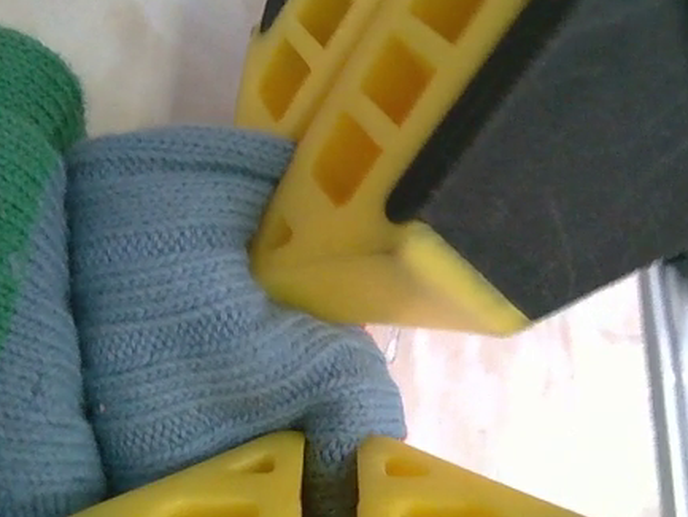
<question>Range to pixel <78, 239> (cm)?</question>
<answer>8 centimeters</answer>
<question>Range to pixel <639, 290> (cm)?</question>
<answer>26 centimeters</answer>
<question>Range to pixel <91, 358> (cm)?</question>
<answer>8 centimeters</answer>
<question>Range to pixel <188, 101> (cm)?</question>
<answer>13 centimeters</answer>
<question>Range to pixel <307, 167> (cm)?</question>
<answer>8 centimeters</answer>
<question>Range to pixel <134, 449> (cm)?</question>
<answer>8 centimeters</answer>
